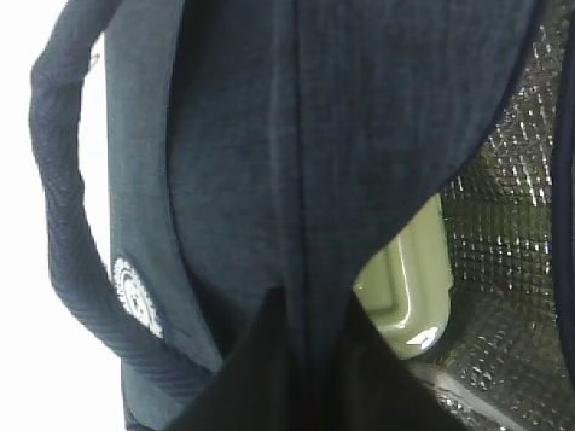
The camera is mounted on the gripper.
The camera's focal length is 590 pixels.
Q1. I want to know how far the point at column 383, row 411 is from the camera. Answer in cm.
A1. ~7.7 centimetres

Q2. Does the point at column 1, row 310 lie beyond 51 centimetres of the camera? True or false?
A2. false

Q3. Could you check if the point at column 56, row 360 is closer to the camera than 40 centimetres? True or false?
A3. true

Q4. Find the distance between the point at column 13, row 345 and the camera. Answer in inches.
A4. ~10.2 inches

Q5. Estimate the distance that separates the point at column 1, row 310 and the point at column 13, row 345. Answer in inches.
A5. ~0.6 inches

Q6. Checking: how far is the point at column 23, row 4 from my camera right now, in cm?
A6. ~24.3 centimetres

